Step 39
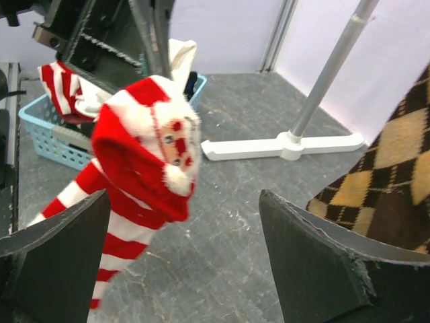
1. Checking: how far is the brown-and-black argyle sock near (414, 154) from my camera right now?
I'd estimate 22.6cm.
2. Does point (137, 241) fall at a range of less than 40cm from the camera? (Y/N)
Y
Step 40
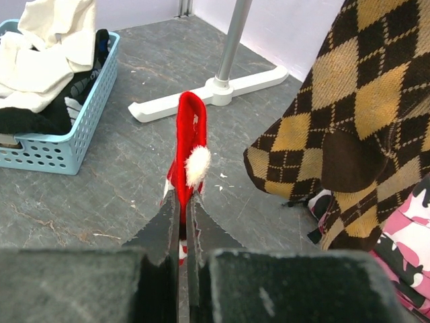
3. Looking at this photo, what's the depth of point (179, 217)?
The depth is 11.0cm.
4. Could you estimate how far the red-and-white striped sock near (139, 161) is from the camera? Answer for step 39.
It's roughly 14.8cm from the lens.
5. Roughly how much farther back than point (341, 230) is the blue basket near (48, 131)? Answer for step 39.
29.8cm behind.
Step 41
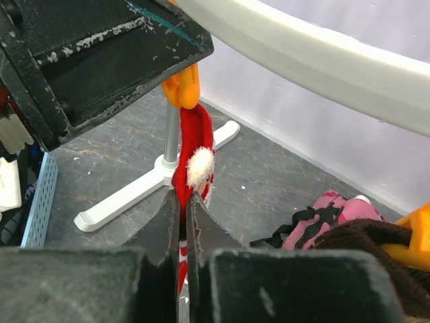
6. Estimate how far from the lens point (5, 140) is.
About 6.9cm from the camera.
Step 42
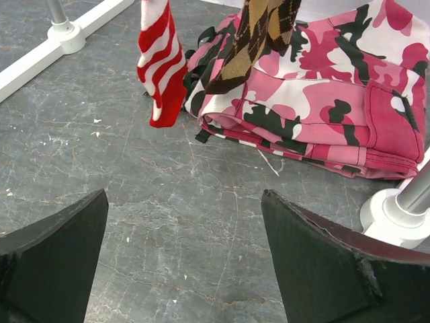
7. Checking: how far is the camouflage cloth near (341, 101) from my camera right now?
The camouflage cloth near (341, 101) sits about 37.0cm away.
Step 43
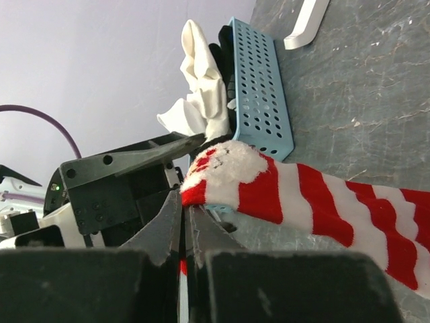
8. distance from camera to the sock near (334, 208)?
About 15.1cm from the camera.
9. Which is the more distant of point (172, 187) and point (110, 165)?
Point (172, 187) is the more distant one.
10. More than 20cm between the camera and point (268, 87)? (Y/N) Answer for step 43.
Y
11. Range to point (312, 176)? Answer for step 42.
35.4cm from the camera.
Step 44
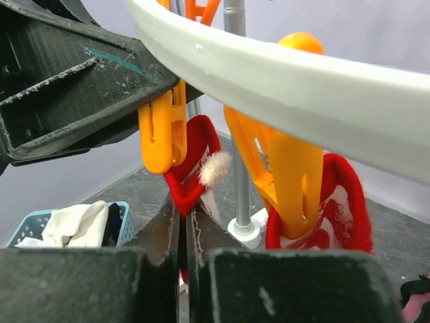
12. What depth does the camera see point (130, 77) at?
Looks like 10.7cm.
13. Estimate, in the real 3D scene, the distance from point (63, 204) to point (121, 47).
Just about 71.2cm.
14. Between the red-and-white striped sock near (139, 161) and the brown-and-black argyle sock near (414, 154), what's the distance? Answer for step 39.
~20.1cm
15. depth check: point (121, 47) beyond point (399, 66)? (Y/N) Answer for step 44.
N
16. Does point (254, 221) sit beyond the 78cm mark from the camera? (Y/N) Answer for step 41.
N
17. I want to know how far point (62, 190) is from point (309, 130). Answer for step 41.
About 49.1cm, straight-line.
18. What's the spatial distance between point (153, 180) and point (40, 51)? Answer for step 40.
Approximately 25.4cm.
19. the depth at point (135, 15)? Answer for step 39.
It's roughly 16.7cm from the lens.
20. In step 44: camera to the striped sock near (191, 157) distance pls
13.2cm, roughly.
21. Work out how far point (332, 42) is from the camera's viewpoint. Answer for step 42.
Close to 44.2cm.
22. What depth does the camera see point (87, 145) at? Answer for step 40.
About 42.2cm from the camera.
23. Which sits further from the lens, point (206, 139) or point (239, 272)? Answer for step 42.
That would be point (206, 139).
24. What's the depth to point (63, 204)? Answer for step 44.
The depth is 70.6cm.
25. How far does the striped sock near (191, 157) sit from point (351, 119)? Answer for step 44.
Somewhere around 8.4cm.
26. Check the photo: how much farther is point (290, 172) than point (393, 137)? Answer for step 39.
Estimated 31.4cm.
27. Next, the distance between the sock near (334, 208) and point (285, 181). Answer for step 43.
Estimated: 2.8cm.
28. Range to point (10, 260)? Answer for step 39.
It's 6.1cm away.
